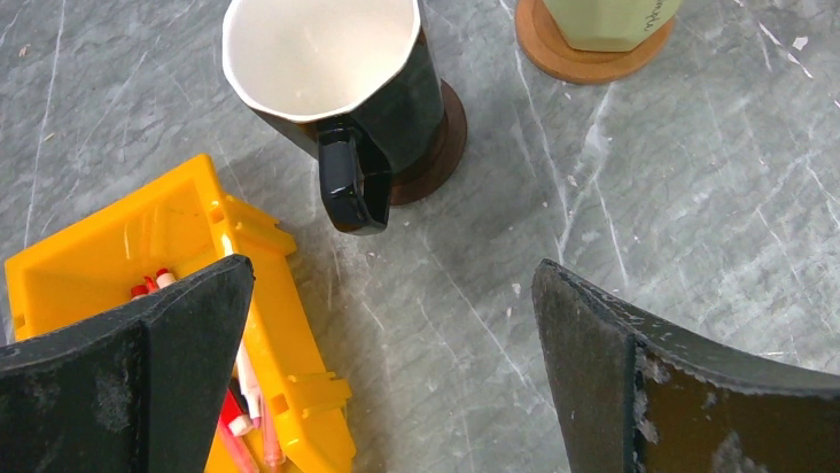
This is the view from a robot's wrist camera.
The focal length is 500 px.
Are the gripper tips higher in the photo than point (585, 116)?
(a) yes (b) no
b
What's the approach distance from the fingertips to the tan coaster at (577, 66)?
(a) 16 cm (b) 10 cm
a
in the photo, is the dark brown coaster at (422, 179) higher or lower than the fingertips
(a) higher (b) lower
a
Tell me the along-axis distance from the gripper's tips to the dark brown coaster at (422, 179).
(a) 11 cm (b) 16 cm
a
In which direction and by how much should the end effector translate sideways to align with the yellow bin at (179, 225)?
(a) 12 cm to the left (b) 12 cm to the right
a
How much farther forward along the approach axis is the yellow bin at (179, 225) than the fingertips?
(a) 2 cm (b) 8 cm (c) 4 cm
b
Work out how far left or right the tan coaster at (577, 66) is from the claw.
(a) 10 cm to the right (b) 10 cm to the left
a
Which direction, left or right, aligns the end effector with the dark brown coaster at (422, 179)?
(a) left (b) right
b
